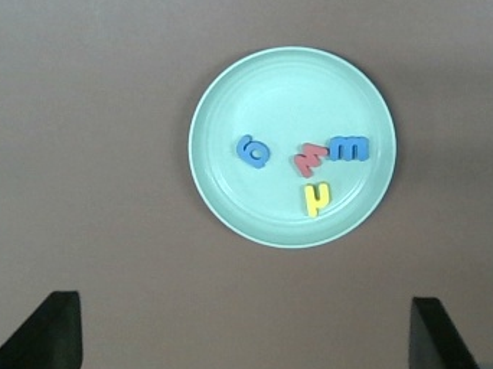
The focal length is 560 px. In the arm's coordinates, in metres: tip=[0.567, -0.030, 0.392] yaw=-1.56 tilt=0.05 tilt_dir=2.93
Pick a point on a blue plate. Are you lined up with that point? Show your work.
Blue plate: at (283, 100)
Going straight down, the gripper lands at: (277, 120)
Gap right in the image ≈ 0.006 m
Gap up in the image ≈ 0.020 m
Image right, in the arm's axes = (cos(yaw), sin(yaw)) = (cos(-1.56), sin(-1.56)) = (0.011, -1.000)
Image up, in the arm's axes = (-sin(yaw), cos(yaw)) = (1.000, 0.011)
Move = gap right · image right + gap up · image up = 0.006 · (0.011, -1.000) + 0.020 · (1.000, 0.011) = (0.020, -0.006) m
New position = tip + move = (0.567, -0.030) + (0.020, -0.006) = (0.587, -0.036) m
Length of the move = √(0.020² + (-0.006)²) = 0.021 m
Lined up (within 0.02 m)? 0.021 ≥ 0.02, so no
